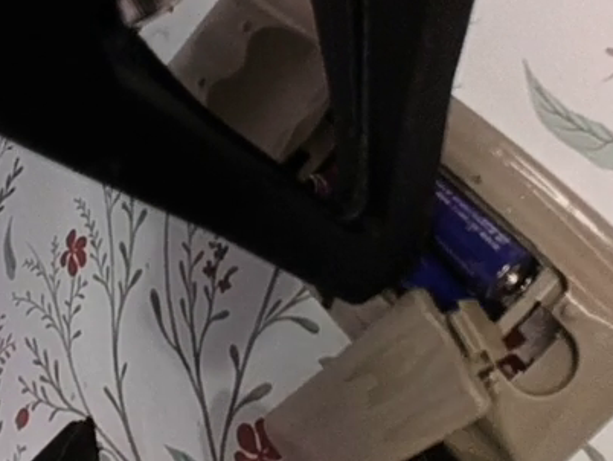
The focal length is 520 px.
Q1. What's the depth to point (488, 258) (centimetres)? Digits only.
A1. 8.3

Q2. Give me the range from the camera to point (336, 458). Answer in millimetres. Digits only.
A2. 95

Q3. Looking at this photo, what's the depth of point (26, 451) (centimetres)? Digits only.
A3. 15.0

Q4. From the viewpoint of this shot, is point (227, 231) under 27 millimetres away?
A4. no

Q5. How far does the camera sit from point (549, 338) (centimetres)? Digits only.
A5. 7.8

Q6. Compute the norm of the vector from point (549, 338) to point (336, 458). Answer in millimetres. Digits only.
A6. 46

